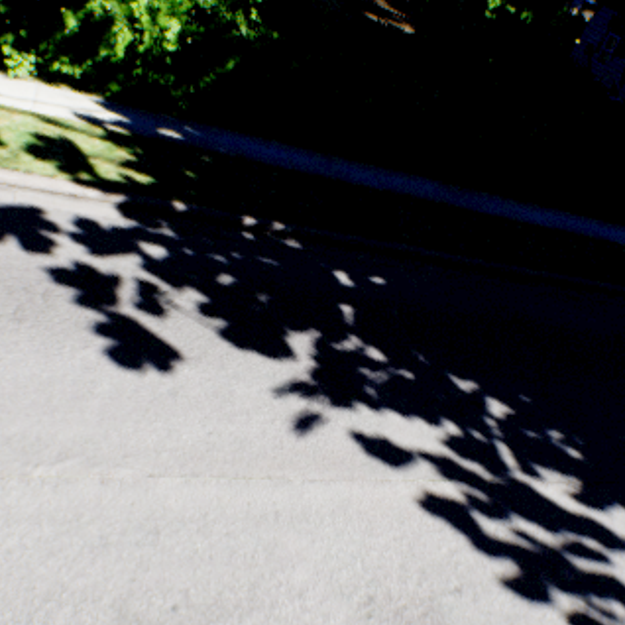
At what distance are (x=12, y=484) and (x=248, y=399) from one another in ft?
7.17

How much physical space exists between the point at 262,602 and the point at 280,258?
4946 mm

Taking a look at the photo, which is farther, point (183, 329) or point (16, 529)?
point (183, 329)

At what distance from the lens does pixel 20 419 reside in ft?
16.4

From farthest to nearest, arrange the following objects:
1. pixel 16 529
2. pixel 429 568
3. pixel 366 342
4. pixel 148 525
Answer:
1. pixel 366 342
2. pixel 429 568
3. pixel 148 525
4. pixel 16 529

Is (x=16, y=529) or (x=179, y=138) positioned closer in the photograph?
(x=16, y=529)

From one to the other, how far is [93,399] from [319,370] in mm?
2368

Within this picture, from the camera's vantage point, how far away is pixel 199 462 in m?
5.19

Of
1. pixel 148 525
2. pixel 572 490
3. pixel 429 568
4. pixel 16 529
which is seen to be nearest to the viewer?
pixel 16 529

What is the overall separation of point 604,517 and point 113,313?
5428 mm

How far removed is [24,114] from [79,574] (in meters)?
7.15

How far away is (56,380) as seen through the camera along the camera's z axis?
544cm

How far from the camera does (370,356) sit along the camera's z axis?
7263 mm

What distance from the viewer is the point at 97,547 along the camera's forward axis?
170 inches

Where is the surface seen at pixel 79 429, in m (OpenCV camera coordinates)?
(-1.88, 0.96, 5.09)

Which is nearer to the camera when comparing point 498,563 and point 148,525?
point 148,525

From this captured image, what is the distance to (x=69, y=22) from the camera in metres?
9.75

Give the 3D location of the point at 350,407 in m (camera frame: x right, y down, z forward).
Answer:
(0.40, 1.00, 6.39)

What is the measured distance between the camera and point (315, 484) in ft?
17.7

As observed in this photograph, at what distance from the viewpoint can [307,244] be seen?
9038 mm

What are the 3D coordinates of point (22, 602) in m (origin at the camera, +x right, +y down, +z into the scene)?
(-1.80, 1.82, 3.86)

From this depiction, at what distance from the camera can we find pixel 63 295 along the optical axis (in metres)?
6.39

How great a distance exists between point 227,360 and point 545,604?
3.68 m
